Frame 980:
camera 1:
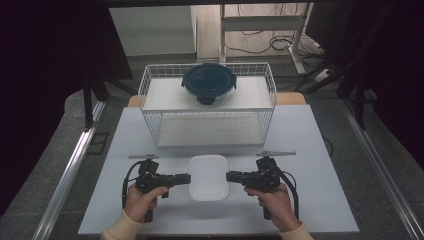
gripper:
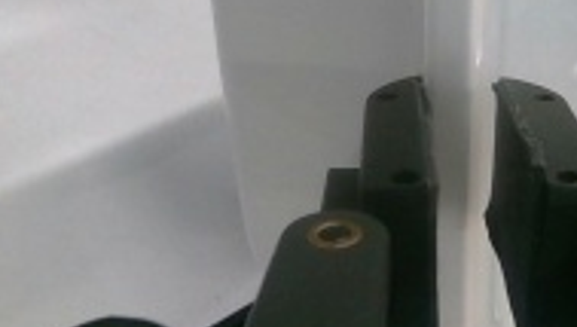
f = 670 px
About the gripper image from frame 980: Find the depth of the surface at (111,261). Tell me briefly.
Around 19.3 cm.
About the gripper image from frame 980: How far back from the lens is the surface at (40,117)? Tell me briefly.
19.9 cm from the camera.
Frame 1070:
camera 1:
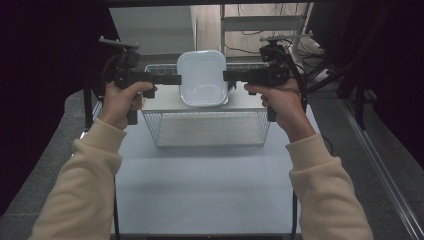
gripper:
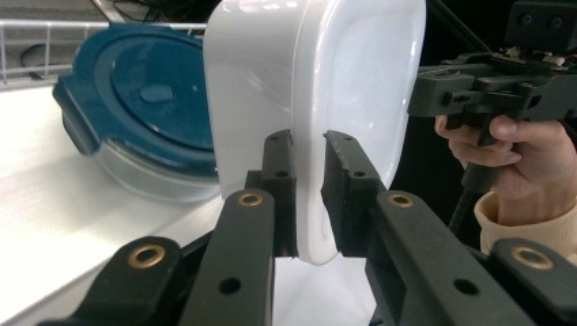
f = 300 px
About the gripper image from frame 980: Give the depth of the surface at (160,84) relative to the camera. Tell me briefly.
Estimated at 22.4 cm.
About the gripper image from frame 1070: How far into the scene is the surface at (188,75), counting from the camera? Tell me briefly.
The depth is 23.5 cm.
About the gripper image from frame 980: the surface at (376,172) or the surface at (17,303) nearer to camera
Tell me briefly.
That's the surface at (376,172).
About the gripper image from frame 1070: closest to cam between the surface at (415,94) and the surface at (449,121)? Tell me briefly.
the surface at (415,94)
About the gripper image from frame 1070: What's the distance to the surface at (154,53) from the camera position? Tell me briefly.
22.7 cm or so.
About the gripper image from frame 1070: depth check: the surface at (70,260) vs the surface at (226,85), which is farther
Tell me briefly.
It's the surface at (70,260).
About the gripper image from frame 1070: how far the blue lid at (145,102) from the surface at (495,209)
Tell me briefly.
It's about 33.3 cm.
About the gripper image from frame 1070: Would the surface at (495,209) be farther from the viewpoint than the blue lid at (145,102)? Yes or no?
yes
